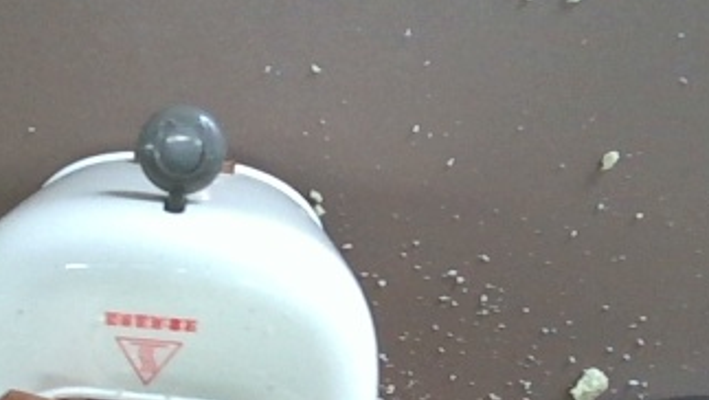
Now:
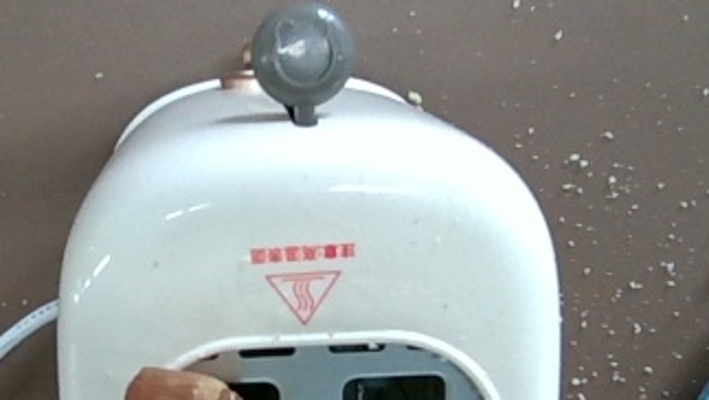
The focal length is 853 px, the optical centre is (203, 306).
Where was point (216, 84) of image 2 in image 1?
[130, 156]
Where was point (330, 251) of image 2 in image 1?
[174, 324]
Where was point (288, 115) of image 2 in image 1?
[166, 198]
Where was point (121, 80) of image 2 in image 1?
[51, 137]
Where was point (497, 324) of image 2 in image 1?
out of view
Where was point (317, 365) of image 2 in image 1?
out of view
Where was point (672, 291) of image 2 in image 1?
out of view
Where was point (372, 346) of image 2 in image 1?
out of view
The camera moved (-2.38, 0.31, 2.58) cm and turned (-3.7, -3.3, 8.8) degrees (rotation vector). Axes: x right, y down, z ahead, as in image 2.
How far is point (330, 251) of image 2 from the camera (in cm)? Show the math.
Match in image 1: (174, 324)
Lens distortion: small
Without the rotation = (174, 324) rotated by (3.7, 3.3, -8.8) degrees = (222, 270)
Shift in x = 222 − 330 = -108 px
Pixels from centre = 222 − 203 = 19 px
Depth = (focal length × move right − pixels from centre × move ahead) ÷ shift = (853 × (-2.38) − 19 × 2.58) ÷ (-108) = (-2030.14 − 49.02) ÷ (-108) = -2079.16 ÷ (-108) = 19.3 cm
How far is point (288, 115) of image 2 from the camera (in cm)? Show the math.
Match in image 1: (166, 198)
Lens distortion: small
Without the rotation = (166, 198) rotated by (3.7, 3.3, -8.8) degrees = (194, 145)
Shift in x = 194 − 288 = -94 px
Pixels from centre = 194 − 203 = -9 px
Depth = (focal length × move right − pixels from centre × move ahead) ÷ shift = (853 × (-2.38) − (-9) × 2.58) ÷ (-94) = (-2030.14 − (-23.22)) ÷ (-94) = -2006.92 ÷ (-94) = 21.4 cm
